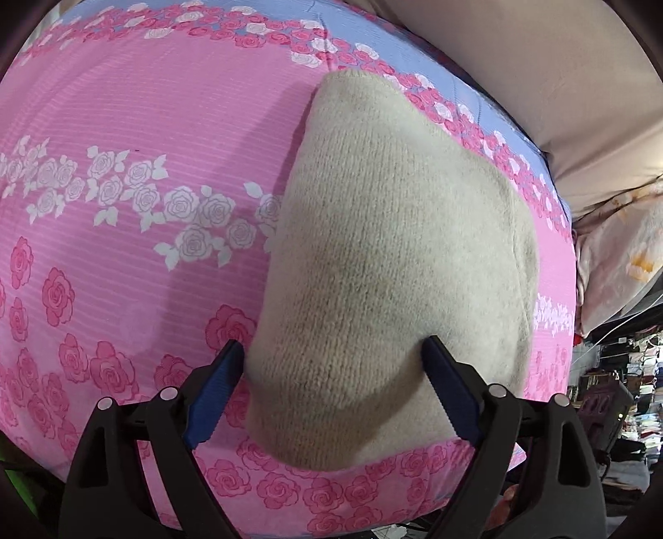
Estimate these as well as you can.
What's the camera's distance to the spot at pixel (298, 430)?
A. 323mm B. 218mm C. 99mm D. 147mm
C
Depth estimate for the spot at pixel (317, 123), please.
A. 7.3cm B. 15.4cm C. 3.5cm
B
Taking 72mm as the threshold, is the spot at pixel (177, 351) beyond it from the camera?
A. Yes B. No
A
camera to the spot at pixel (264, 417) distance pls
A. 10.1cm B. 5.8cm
A
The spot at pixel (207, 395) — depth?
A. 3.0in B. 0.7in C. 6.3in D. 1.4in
A
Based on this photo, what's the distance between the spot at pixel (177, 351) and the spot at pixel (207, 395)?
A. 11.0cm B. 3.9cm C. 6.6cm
C
